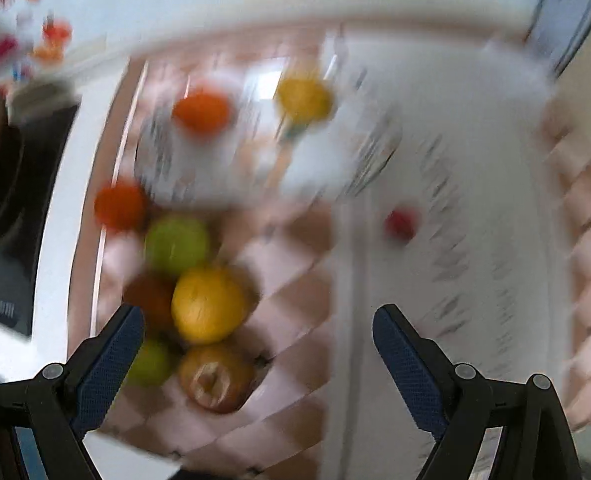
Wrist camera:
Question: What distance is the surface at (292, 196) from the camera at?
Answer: Its depth is about 29.2 cm.

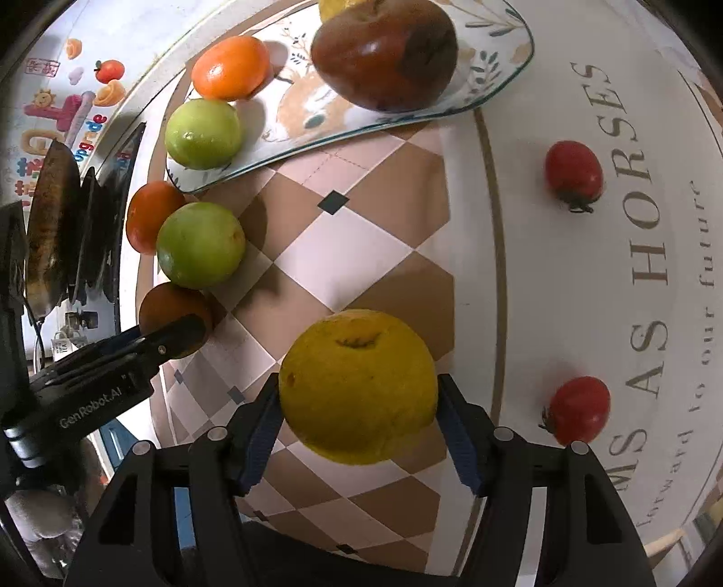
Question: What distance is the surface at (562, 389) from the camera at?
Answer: Its depth is about 9.4 cm.

